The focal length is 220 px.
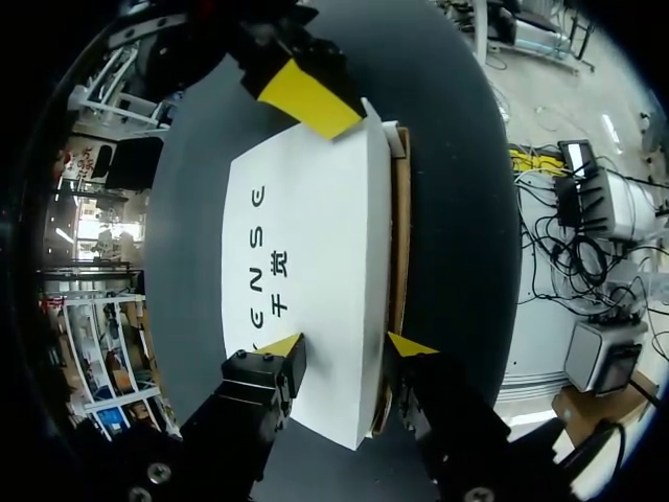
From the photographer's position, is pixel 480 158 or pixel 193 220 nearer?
pixel 480 158

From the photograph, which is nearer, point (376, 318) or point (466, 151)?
point (376, 318)

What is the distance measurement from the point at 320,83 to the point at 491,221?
0.13 meters

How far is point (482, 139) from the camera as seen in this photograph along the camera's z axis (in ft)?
0.40

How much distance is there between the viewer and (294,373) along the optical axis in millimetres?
87

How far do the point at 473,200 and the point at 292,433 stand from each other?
0.29 meters

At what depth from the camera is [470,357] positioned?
0.12m

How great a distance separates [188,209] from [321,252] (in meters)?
0.30

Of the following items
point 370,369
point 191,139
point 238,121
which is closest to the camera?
point 370,369

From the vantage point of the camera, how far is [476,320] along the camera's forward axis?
0.13 m

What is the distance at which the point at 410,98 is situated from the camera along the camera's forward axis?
145 millimetres

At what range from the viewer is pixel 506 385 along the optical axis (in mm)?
619

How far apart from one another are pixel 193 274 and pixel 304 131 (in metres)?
0.27

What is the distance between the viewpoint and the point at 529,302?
1.909ft

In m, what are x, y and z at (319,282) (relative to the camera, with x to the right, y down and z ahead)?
(-0.012, 0.012, 0.109)

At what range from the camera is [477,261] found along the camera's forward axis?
12.7 cm

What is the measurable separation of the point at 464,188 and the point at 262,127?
227 mm

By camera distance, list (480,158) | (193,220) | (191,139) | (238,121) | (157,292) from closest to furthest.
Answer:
1. (480,158)
2. (238,121)
3. (193,220)
4. (191,139)
5. (157,292)

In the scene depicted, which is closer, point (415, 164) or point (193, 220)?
point (415, 164)

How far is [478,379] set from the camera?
0.398 ft

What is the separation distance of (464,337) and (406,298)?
0.05 metres

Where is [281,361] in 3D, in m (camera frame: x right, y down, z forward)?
(-0.025, 0.041, 0.079)

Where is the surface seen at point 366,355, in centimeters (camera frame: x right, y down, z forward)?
(1.1, 4.7, 10.0)
